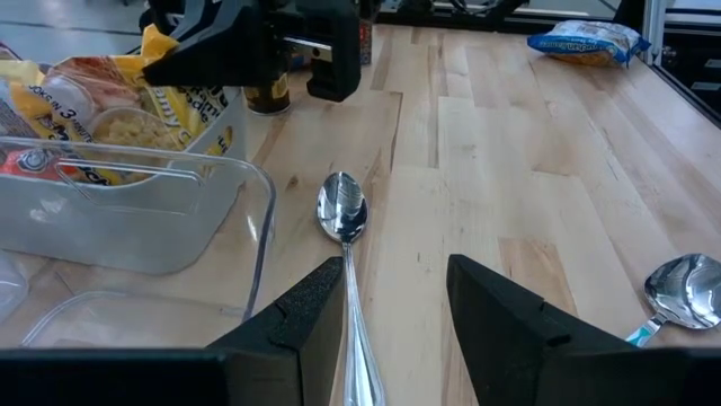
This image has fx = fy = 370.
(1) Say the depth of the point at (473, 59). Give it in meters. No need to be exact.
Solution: 0.54 m, roughly.
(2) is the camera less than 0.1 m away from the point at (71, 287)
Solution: No.
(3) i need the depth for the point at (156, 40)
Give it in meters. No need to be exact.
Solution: About 0.21 m.
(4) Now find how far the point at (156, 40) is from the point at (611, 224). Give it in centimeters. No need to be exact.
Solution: Somewhere around 35 cm.
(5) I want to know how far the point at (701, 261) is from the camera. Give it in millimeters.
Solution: I'd estimate 232 mm.
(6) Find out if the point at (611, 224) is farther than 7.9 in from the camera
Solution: Yes.
